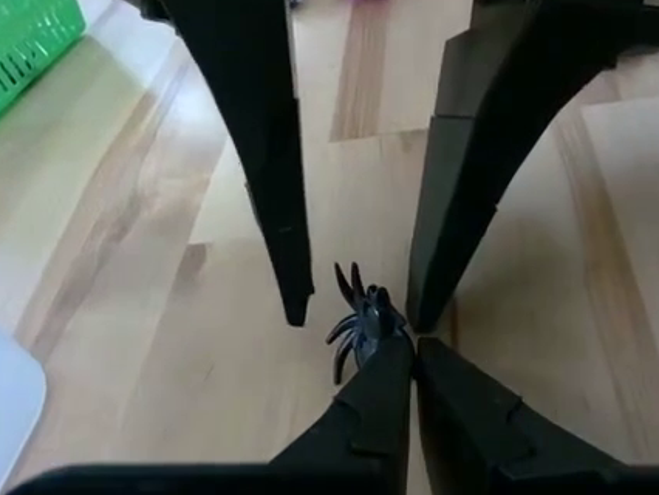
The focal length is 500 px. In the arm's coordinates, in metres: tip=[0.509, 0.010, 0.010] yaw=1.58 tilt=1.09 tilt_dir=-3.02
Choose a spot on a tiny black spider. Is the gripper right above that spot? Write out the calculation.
Tiny black spider: pixel (364, 317)
Going straight down, the gripper lands at: (421, 384)
Gap right in the image ≈ -0.012 m
Gap up in the image ≈ 0.015 m
Image right, in the arm's axes = (cos(yaw), sin(yaw)) = (cos(1.58), sin(1.58)) = (-0.009, 1.000)
Image up, in the arm's axes = (-sin(yaw), cos(yaw)) = (-1.000, -0.009)
Move = gap right × image right + gap up × image up = -0.012 × (-0.009, 1.000) + 0.015 × (-1.000, -0.009) = (-0.015, -0.012) m
New position = tip + move = (0.509, 0.010) + (-0.015, -0.012) = (0.494, -0.002) m
Distance to move = √((-0.015)² + (-0.012)²) = 0.019 m
Lined up (within 0.02 m)? 0.019 < 0.02, so yes
